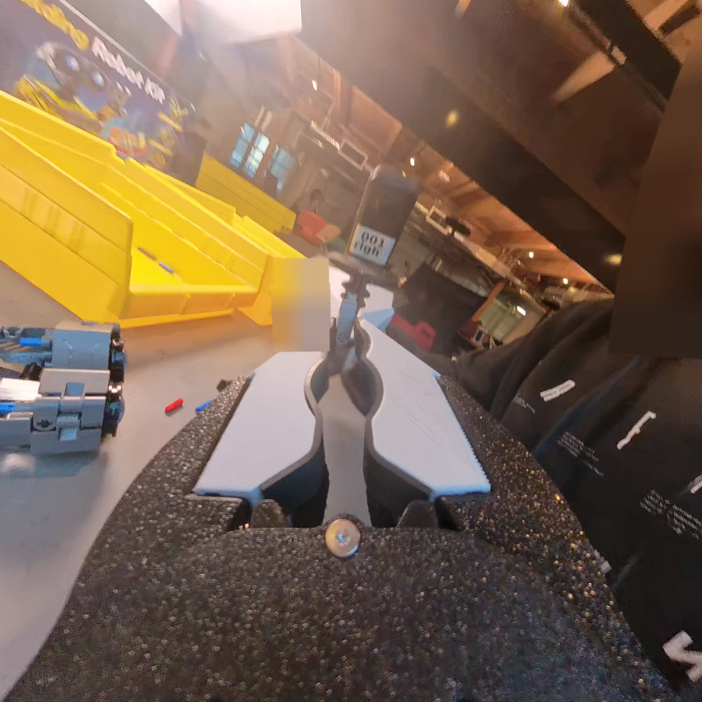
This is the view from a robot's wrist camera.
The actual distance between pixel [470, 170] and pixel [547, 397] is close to 4.41 m.
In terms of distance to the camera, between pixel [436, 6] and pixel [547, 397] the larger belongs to pixel [436, 6].
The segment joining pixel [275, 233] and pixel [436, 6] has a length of 3.56 m.
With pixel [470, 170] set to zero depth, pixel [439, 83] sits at -0.54 m.
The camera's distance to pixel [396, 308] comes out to 0.22 m.
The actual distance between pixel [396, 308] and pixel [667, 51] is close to 3.48 m.
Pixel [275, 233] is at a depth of 0.96 m.
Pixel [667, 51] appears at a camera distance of 2.04 m.
